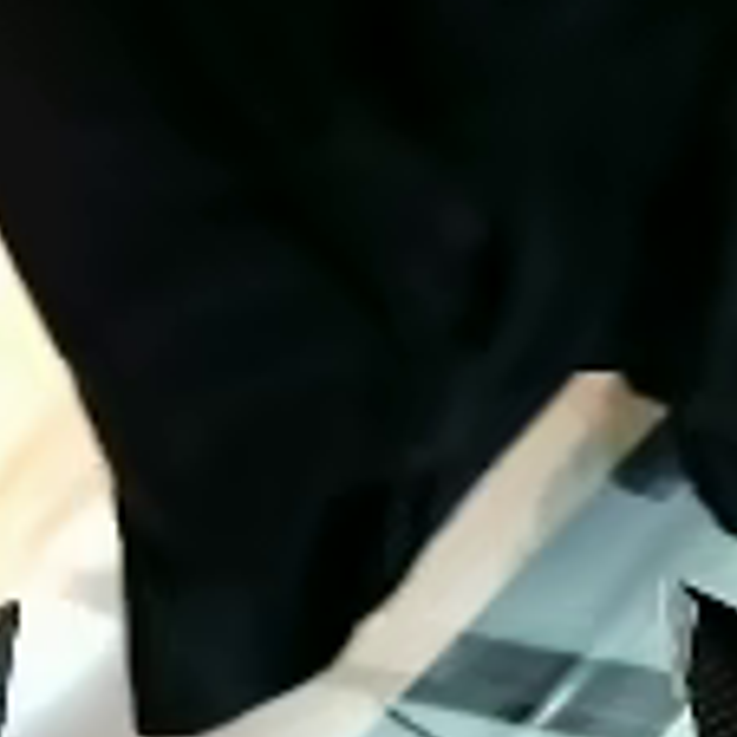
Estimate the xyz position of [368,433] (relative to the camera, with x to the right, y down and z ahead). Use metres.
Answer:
(0.000, 0.013, 0.313)

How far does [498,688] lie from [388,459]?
0.101m

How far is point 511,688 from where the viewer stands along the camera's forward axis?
39.8cm

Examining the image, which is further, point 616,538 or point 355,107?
point 616,538

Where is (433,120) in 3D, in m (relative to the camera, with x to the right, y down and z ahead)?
(0.012, -0.047, 0.298)

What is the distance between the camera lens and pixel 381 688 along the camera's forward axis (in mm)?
359

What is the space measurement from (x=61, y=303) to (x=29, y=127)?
0.031 meters

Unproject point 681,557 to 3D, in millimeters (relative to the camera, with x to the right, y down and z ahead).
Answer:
(87, 53, 438)

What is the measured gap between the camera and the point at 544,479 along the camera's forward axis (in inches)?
15.02

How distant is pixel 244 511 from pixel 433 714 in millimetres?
103

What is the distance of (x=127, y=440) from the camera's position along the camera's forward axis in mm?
278

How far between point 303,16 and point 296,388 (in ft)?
0.229

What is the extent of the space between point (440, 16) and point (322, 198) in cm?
3.9

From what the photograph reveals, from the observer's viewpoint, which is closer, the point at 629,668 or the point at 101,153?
the point at 101,153

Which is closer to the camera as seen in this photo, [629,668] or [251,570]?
[251,570]

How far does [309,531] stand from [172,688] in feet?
0.135

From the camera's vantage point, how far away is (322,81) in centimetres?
27.9

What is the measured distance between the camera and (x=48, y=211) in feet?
0.826

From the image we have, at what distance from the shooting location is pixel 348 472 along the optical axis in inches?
12.35

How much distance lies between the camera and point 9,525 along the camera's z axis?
26.6 centimetres

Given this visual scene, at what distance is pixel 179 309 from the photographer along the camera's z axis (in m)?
0.274
